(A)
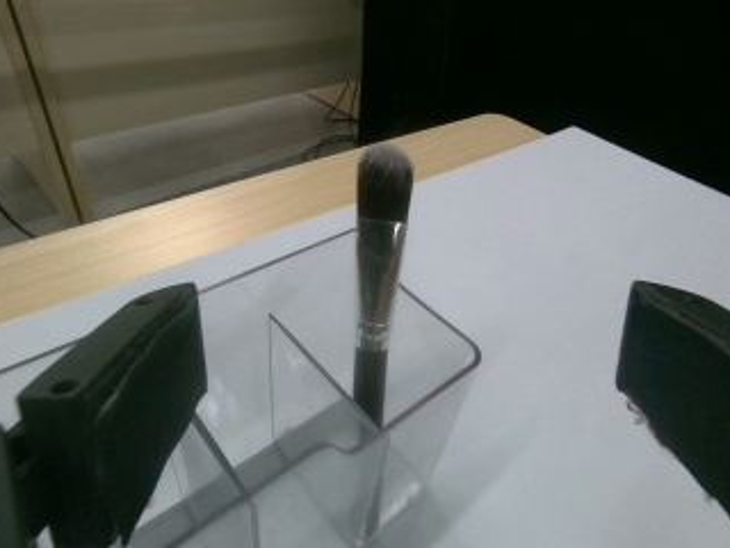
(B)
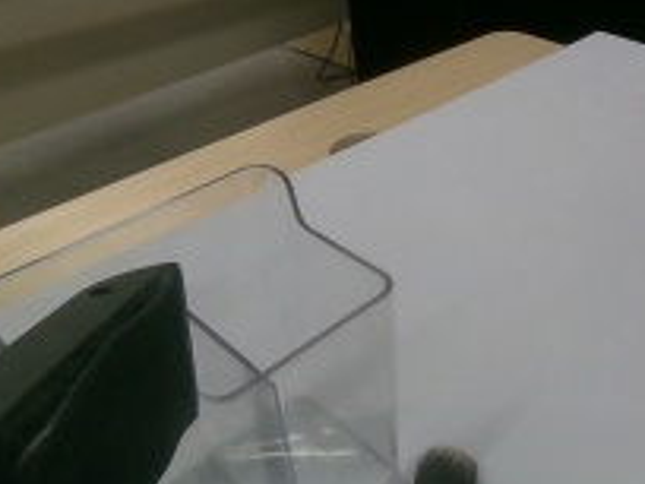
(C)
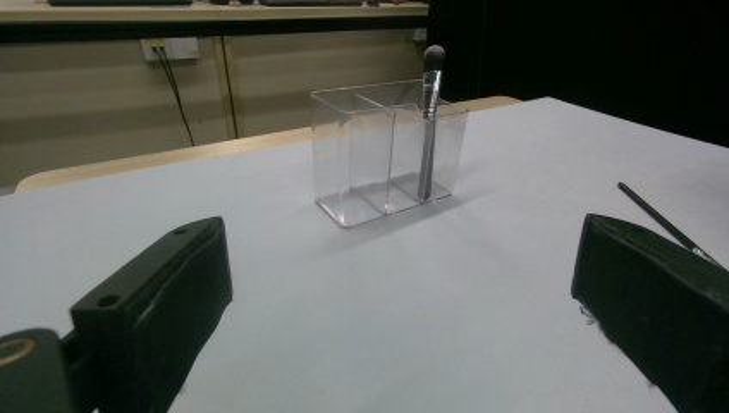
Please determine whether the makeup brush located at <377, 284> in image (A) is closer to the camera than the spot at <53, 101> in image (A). Yes.
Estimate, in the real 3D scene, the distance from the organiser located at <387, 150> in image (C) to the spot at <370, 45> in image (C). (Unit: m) About 1.556 metres.
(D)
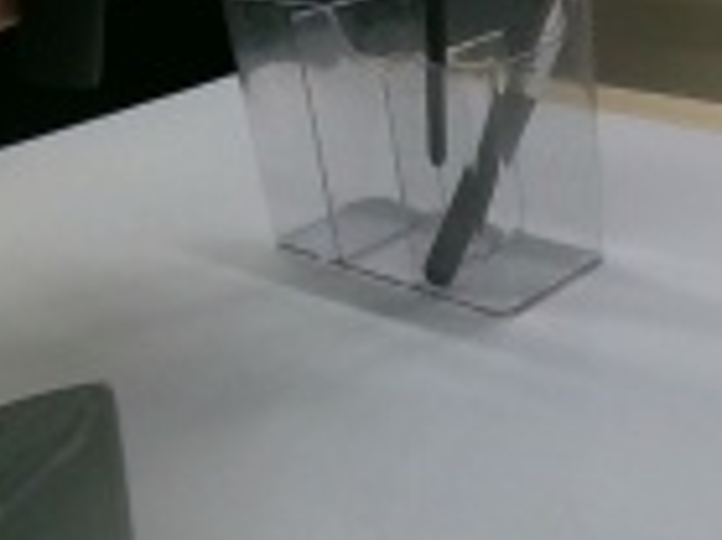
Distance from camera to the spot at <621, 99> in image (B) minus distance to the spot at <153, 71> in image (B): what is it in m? About -1.108 metres.
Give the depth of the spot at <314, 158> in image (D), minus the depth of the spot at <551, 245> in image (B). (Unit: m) 0.091 metres.
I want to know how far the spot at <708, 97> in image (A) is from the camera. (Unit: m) About 0.840 metres.
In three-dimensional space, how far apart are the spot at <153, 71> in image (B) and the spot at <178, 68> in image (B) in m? About 0.059 metres.
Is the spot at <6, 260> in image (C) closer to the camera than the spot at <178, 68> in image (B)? Yes.
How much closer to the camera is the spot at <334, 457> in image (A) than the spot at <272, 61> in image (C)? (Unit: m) 1.357 metres.
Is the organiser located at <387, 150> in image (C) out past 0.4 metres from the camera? No.
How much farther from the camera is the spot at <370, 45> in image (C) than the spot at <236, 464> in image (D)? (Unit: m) 1.369 metres.
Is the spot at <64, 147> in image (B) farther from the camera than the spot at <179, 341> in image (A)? Yes.
